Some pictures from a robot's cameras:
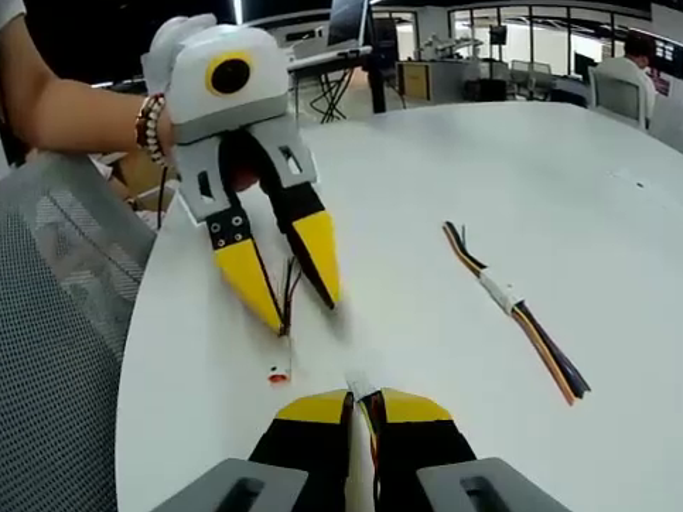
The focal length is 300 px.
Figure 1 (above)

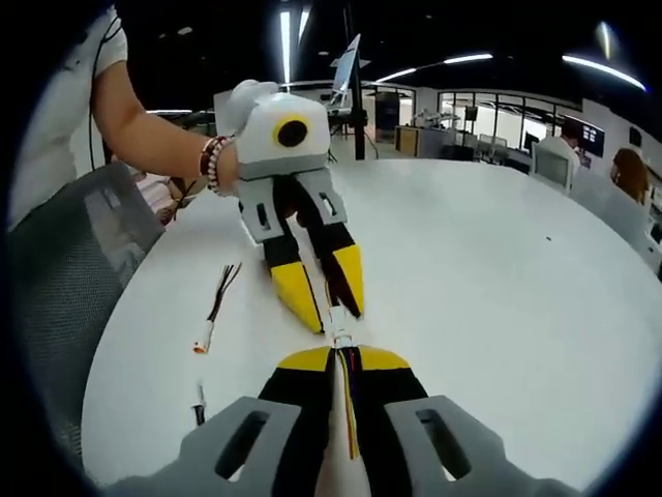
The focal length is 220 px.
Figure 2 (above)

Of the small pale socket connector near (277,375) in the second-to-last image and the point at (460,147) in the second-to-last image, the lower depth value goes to the small pale socket connector near (277,375) in the second-to-last image.
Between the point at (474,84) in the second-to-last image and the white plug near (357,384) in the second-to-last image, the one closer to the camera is the white plug near (357,384) in the second-to-last image.
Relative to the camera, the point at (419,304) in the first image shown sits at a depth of 171 millimetres.
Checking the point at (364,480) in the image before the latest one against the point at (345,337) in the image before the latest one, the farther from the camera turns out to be the point at (345,337) in the image before the latest one.
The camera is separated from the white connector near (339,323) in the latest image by 136 millimetres.
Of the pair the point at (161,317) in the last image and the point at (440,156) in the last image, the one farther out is the point at (440,156) in the last image.
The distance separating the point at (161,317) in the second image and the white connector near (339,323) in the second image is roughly 160 millimetres.
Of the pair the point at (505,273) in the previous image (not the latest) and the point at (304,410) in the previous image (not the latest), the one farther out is the point at (505,273) in the previous image (not the latest).
